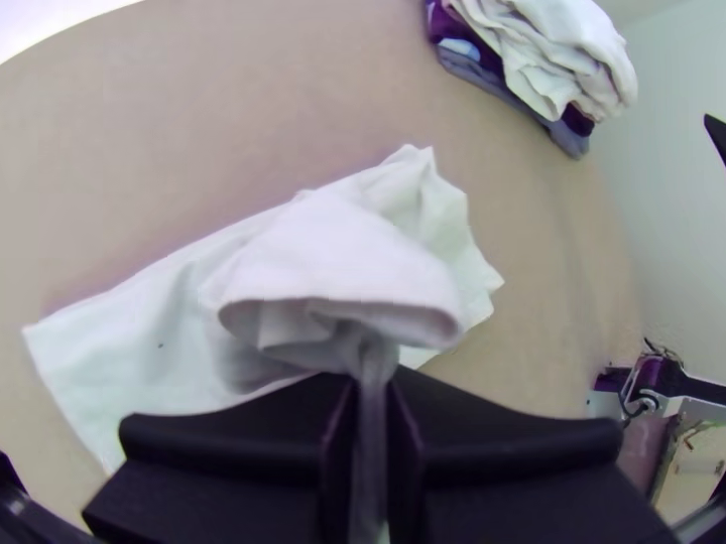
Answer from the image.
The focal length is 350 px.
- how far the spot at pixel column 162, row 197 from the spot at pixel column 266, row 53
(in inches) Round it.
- 6 in
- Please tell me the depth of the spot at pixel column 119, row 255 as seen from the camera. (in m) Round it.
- 0.19 m
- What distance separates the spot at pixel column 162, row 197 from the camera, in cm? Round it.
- 21 cm
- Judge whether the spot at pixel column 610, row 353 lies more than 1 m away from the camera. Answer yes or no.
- No
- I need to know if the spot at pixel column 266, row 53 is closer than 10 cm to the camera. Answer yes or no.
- No
